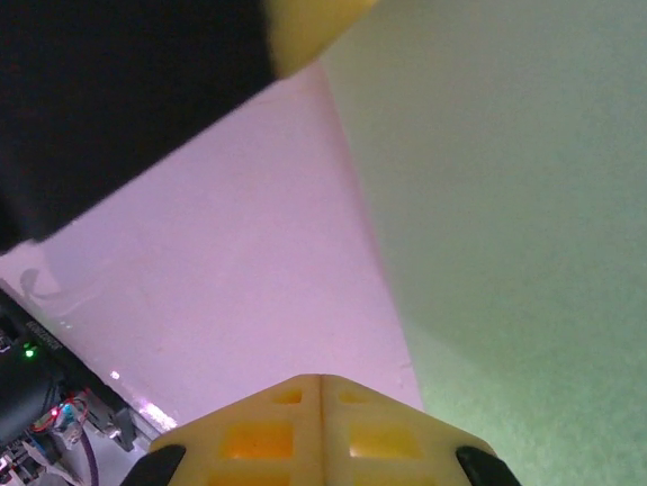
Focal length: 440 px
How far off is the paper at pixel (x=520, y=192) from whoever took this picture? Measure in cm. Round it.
8 cm
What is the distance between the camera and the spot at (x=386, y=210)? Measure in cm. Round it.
10 cm
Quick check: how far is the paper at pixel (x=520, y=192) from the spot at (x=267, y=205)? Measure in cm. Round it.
6 cm
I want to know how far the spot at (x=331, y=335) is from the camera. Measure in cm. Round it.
13 cm
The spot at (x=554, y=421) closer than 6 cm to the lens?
No
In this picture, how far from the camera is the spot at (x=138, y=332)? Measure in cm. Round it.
23 cm
